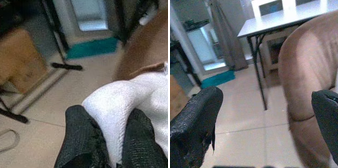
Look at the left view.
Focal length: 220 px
The surface at (119, 22) is at a depth of 35.5 in.
The surface at (153, 111) appears at a camera distance of 3.9 in.
Checking the surface at (132, 141) against the surface at (161, 103), the farther from the camera turns out to be the surface at (161, 103).
The surface at (167, 164) lies at roughly 2.3 in from the camera.
Between the surface at (156, 144) and the surface at (161, 103), the distance is 1.8 in.
